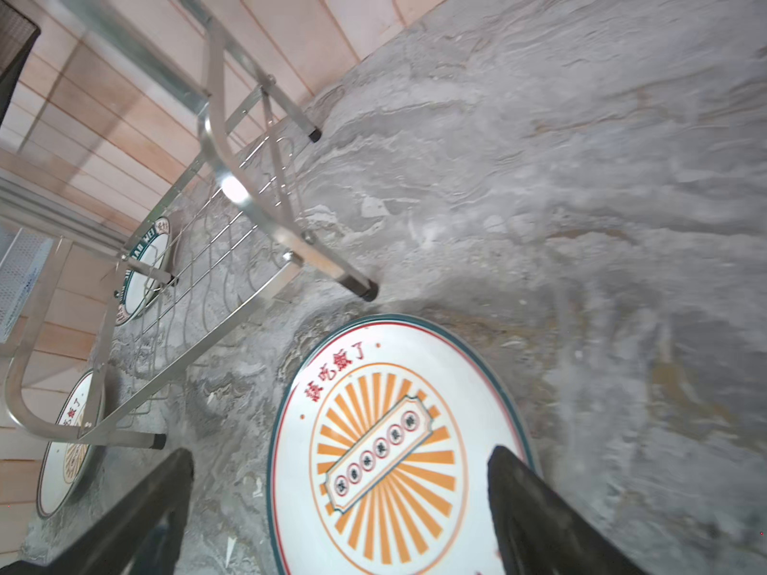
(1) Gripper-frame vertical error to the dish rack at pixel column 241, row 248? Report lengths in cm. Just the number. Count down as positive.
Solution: 6.6
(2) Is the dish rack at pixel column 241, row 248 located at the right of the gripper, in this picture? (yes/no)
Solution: No
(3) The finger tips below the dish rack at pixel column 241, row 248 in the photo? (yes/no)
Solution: Yes
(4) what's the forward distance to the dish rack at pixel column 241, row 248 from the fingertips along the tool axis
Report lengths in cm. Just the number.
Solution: 34.3
